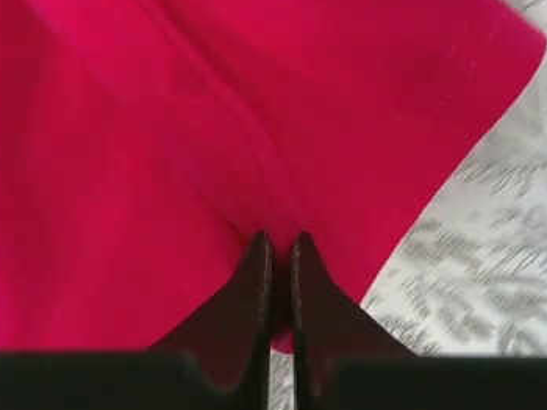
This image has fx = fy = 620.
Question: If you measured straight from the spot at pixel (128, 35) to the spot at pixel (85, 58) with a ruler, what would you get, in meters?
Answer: Close to 0.017 m.

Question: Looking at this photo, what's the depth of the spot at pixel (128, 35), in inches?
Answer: Somewhere near 7.0 in.

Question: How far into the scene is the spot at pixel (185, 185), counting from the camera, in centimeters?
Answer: 19.8 cm or so.

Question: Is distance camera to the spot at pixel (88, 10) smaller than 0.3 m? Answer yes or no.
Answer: yes

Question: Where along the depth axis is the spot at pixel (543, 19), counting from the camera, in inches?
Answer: The depth is 6.8 in.

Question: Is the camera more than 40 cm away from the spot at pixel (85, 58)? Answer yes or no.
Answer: no

